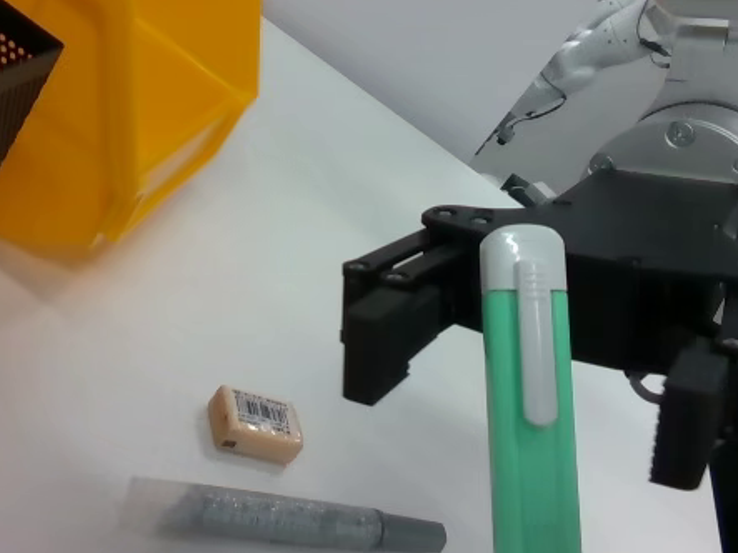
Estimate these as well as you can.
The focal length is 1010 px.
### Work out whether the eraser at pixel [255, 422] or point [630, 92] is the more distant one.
point [630, 92]

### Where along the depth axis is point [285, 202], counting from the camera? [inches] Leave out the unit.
21.4

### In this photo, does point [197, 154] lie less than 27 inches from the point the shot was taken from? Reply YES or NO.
YES

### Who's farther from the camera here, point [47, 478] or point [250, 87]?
point [250, 87]

